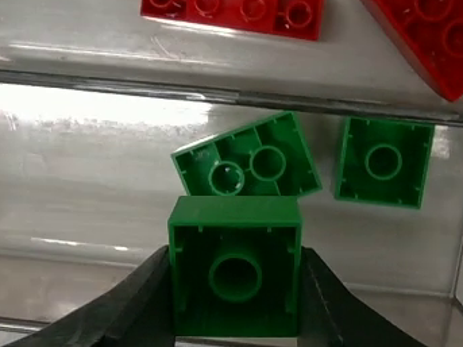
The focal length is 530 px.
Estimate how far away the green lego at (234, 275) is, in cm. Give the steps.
Real size ≈ 3.6 cm
Edge pixels: (234, 199), (234, 336)
Apparent size = 336 - 199 = 137 px
Depth = focal length * real size / apparent size = 530 * 3.6 / 137 = 13.9 cm
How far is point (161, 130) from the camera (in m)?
0.216
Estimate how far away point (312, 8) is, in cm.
18.6
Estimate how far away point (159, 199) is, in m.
0.222
